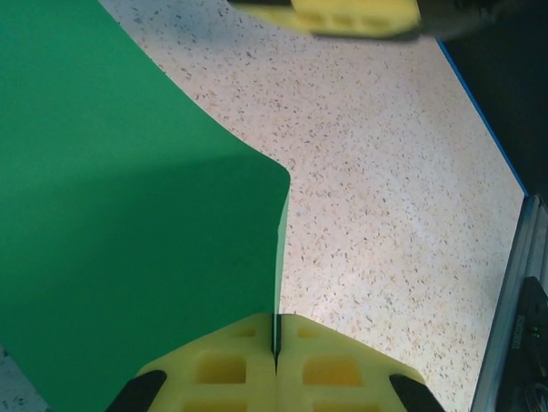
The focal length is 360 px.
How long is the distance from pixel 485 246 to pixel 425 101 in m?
0.170

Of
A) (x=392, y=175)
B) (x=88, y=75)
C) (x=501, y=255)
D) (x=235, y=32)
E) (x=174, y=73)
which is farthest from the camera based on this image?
(x=501, y=255)

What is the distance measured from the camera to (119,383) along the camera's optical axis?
0.392 ft

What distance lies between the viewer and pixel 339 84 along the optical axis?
29.0cm

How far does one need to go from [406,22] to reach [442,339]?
0.228 metres

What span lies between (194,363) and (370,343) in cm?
16.9

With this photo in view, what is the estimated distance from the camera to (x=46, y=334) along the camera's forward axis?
0.373ft

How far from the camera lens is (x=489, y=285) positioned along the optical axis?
1.114 ft

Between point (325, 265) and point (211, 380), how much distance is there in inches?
5.66

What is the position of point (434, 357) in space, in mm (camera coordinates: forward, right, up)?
(246, 112, -106)

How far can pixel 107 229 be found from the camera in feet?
0.445

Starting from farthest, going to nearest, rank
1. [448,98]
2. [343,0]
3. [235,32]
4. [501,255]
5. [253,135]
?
[448,98] → [501,255] → [235,32] → [253,135] → [343,0]

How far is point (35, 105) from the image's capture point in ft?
0.441

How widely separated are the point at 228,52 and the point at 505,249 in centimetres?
37.0

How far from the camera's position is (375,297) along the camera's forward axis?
8.97 inches

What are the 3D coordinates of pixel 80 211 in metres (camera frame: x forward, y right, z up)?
(0.132, -0.073, -0.002)

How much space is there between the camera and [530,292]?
37.6 cm

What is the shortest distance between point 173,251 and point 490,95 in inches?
21.77

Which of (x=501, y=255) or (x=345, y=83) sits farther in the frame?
(x=501, y=255)

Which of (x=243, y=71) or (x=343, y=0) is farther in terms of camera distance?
(x=243, y=71)

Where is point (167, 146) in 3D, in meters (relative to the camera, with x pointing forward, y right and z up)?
(0.165, -0.050, 0.028)

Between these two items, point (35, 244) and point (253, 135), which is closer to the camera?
point (35, 244)

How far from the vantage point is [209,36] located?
213 millimetres
